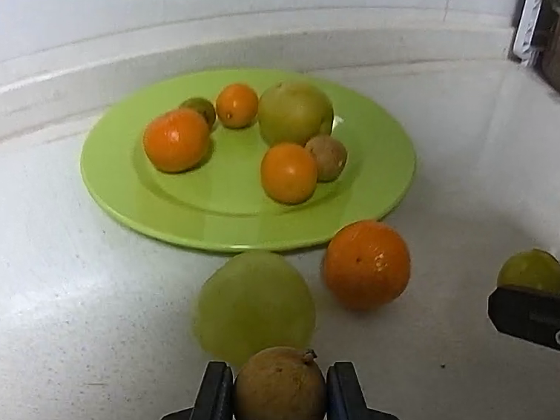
Operator: Which way, rightward or leftward in the camera's view, must the orange at (366, 265) be slid to knock into the small brown fruit at (281, 395)?
Robot: Leftward.
Operator: If you tore the picture into two strips with a vertical tear separating the orange at (366, 265) from the small brown fruit at (281, 395), which strip would the small brown fruit at (281, 395) be on, the left or right strip?
Robot: Left.
Operator: Pulled directly away from the camera, would the small brown fruit at (281, 395) lead the way ahead of the large green fruit at (255, 306)?
Robot: No.
Operator: For a loop over y counting up from 0 in top-left-origin pixel coordinates, which is reached first, the large green fruit at (255, 306) or the small brown fruit at (281, 395)?
Robot: The large green fruit.
Operator: Is the green plate at (374, 194) closer to the image's right edge than to its left edge?
Robot: Yes.
